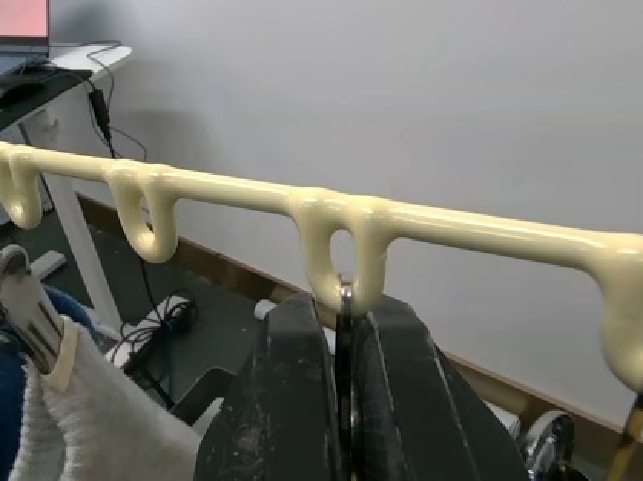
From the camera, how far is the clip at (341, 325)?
around 8.9 centimeters
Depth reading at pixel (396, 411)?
around 6.7 centimeters
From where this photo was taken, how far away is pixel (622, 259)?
around 7.4 centimeters
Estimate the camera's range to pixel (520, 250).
around 7.8 centimeters
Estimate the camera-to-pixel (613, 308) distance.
around 7.8 centimeters
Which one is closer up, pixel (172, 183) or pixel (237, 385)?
pixel (237, 385)
